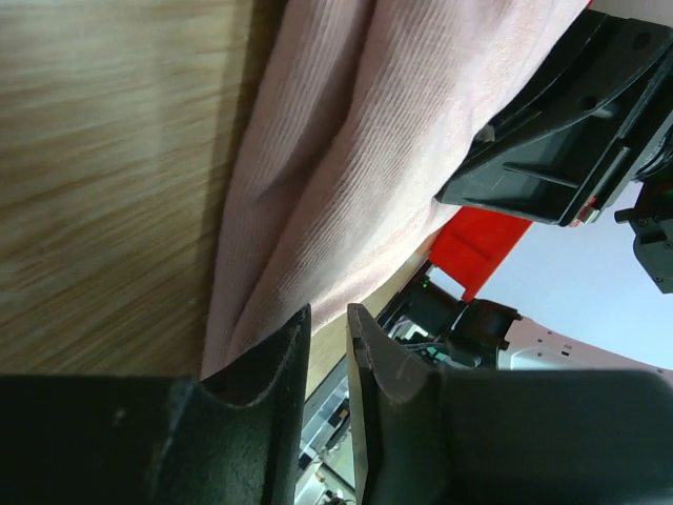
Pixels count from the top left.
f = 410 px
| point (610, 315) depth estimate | 73.3 centimetres. |
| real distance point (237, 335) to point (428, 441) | 10.5 centimetres. |
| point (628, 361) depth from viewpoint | 45.7 centimetres. |
